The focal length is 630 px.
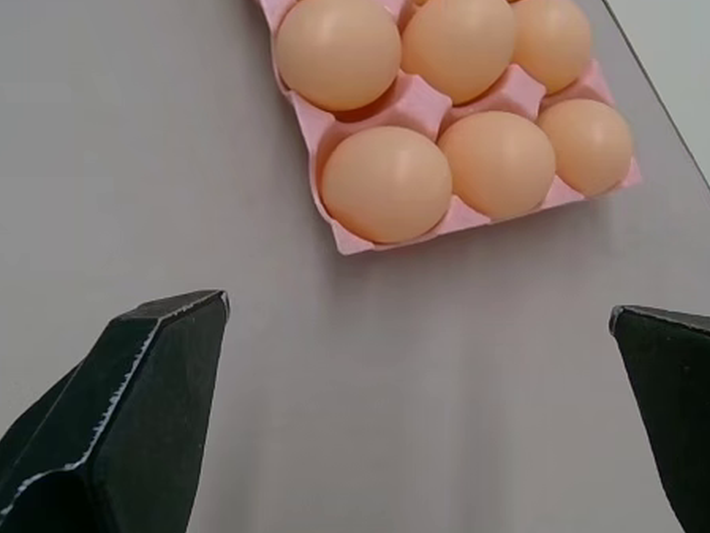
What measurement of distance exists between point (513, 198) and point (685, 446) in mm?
145

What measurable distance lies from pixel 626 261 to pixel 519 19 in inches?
4.38

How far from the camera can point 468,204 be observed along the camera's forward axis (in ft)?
0.72

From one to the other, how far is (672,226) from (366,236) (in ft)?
0.55

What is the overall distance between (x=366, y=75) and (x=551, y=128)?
77 millimetres

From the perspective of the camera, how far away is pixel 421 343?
0.22 metres

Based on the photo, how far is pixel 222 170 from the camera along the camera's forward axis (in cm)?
22.5

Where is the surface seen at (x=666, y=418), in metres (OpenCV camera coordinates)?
(0.044, 0.021, 0.085)

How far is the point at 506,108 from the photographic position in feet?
0.78

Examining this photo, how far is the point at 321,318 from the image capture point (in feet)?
0.70

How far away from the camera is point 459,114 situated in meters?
0.23

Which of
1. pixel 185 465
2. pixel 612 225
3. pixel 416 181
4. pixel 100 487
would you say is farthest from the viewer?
pixel 612 225

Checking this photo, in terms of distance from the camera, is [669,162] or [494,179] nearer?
[494,179]

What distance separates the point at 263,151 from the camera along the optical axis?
0.766 ft

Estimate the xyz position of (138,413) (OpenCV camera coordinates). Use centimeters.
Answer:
(-2.3, 1.6, 6.7)

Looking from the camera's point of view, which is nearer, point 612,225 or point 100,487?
point 100,487

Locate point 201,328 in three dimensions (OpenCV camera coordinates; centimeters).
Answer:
(-2.2, 0.9, 9.2)

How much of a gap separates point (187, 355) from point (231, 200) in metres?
0.14

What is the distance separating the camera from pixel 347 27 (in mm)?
205

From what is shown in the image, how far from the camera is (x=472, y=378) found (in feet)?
0.73

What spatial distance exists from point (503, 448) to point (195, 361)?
0.517 ft

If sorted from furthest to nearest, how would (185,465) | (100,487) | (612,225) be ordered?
(612,225)
(185,465)
(100,487)

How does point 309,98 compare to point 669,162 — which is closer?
point 309,98
